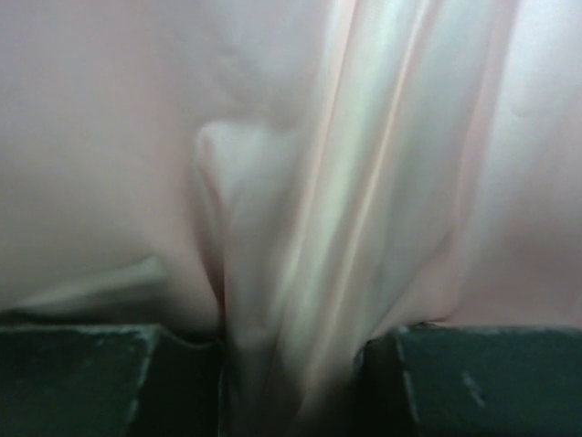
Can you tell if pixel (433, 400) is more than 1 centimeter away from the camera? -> Yes.
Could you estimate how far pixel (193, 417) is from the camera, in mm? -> About 30 millimeters.
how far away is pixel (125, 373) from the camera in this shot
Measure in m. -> About 0.03 meters.
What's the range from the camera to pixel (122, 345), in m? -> About 0.03 meters.
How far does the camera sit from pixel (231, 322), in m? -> About 0.08 meters.
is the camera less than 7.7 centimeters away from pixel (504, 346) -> Yes.
